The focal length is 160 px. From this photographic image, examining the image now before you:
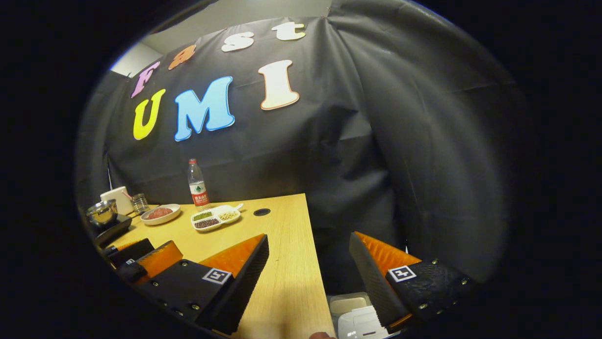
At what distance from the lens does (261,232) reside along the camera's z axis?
32.8 cm

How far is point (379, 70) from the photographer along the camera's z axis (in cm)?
38.0

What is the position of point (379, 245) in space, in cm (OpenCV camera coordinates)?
(6.7, 7.3, 10.7)

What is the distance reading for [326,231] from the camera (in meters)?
0.596

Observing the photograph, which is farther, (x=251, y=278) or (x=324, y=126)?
(x=324, y=126)

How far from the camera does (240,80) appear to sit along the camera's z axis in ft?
1.867

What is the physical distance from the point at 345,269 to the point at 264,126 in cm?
80.0

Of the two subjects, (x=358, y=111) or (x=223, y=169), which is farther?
(x=223, y=169)

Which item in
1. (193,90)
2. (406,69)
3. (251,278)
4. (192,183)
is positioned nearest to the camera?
(251,278)

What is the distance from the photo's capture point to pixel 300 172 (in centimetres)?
59.5

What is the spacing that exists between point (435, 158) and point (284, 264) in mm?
443

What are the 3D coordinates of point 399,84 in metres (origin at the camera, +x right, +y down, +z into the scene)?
(0.296, -0.297, 0.343)

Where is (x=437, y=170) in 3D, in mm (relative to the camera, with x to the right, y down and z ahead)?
(360, 2, 300)

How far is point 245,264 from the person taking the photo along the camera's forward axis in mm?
87

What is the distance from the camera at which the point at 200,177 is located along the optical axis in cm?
50.3

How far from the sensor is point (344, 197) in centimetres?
56.7

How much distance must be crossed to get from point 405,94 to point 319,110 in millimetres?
313

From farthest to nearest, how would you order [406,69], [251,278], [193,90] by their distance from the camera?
[193,90] → [406,69] → [251,278]

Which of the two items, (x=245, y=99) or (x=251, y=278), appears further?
(x=245, y=99)

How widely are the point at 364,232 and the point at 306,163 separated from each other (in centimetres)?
37.9

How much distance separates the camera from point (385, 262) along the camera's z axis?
0.081m

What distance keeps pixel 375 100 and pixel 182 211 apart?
2.921ft

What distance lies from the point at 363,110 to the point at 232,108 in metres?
0.524
